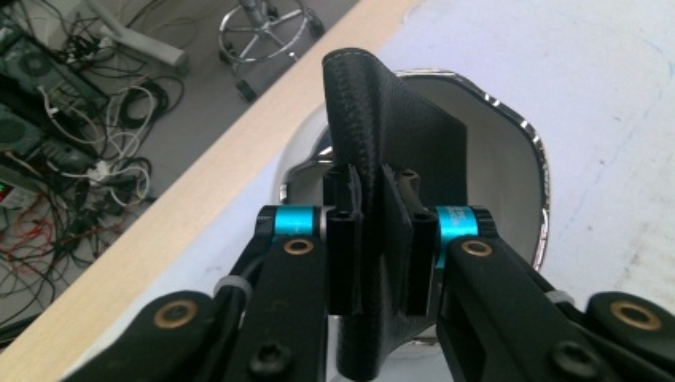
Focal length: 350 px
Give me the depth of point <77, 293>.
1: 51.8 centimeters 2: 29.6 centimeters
2
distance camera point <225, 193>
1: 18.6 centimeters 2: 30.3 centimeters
2
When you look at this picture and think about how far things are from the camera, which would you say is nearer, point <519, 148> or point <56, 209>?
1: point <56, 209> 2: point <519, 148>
2
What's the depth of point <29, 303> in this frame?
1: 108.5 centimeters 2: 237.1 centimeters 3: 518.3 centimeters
1
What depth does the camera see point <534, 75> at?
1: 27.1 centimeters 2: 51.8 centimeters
1
